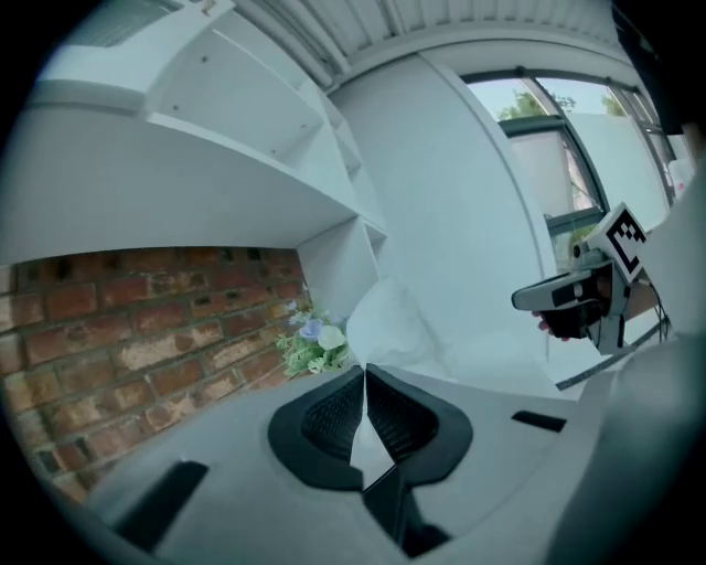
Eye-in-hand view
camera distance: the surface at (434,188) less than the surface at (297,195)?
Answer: no
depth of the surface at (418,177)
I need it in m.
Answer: 0.702 m
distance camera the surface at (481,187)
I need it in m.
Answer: 0.604 m
